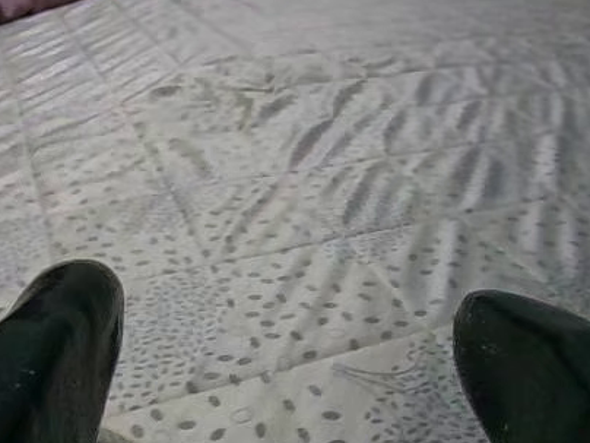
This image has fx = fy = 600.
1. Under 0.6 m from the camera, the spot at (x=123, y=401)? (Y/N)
Y
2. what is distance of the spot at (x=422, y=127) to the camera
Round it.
Somewhere near 0.60 m.
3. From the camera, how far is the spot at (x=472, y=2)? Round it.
Approximately 1.06 m.
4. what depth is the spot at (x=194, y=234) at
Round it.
Estimated at 0.43 m.
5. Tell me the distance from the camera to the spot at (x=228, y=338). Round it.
The spot at (x=228, y=338) sits about 0.34 m away.
